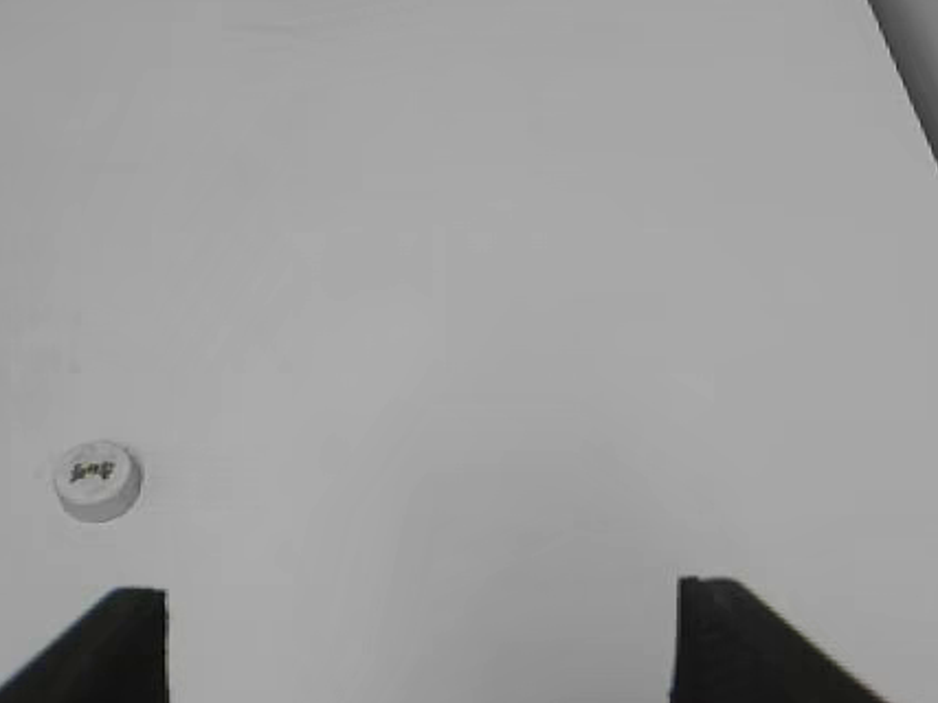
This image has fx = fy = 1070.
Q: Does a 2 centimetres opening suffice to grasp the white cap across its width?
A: No.
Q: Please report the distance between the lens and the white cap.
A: 41.5 centimetres.
